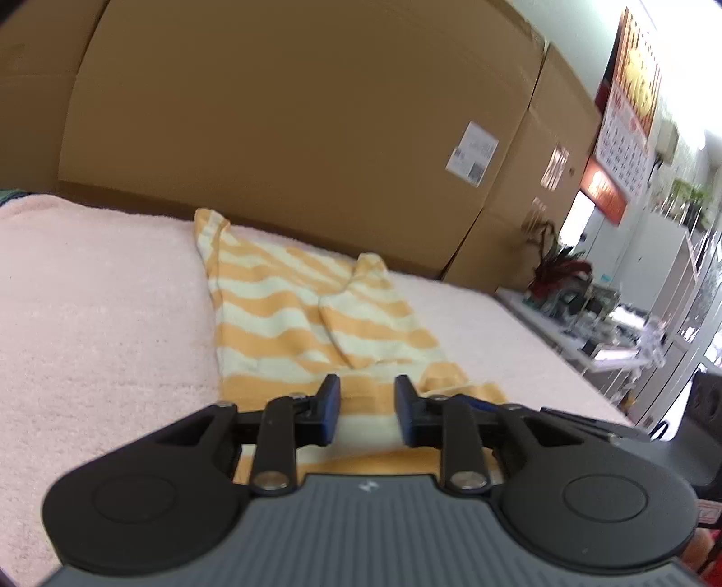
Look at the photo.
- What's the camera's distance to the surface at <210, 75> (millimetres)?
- 303 mm
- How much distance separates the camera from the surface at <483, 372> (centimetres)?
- 33.6 cm
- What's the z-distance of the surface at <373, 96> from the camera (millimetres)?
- 398 mm
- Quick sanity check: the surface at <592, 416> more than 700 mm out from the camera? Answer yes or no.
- no
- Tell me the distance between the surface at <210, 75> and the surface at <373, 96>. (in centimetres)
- 22.0 cm
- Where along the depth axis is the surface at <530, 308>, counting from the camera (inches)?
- 26.9 in
